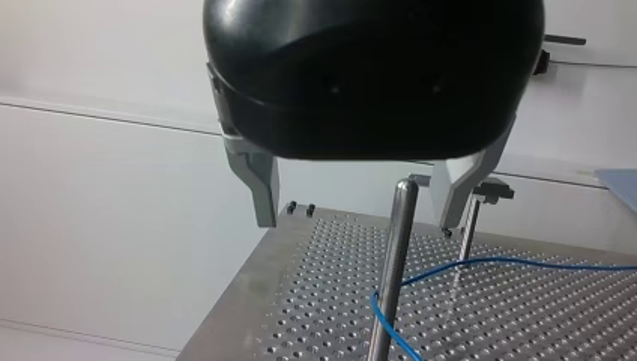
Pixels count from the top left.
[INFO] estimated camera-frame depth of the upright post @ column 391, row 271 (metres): 0.24
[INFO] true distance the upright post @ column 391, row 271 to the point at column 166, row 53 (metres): 1.35
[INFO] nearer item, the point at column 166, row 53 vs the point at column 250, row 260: point at column 250, row 260
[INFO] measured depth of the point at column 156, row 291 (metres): 1.34
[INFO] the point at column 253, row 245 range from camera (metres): 1.27
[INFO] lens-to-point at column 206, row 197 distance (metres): 1.25
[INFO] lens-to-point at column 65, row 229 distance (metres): 1.32
